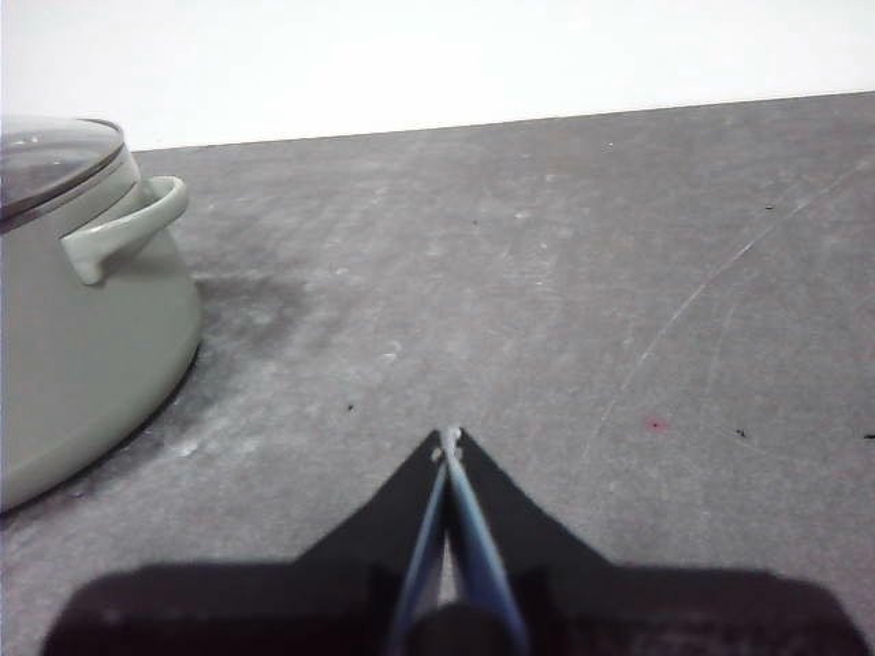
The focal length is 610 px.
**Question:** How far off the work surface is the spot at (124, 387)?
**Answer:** Approximately 43 mm.

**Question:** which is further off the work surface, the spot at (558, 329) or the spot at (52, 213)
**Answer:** The spot at (52, 213).

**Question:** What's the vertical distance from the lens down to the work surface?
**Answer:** Approximately 215 mm.

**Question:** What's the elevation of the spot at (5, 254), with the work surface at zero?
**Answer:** Approximately 126 mm.

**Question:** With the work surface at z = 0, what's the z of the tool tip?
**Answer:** Approximately 121 mm.

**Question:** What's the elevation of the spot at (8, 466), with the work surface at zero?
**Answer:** Approximately 42 mm.

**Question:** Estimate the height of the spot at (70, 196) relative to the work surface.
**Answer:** Approximately 135 mm.

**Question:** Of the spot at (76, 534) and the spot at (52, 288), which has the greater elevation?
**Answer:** The spot at (52, 288).

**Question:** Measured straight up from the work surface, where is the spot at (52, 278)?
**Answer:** Approximately 108 mm.

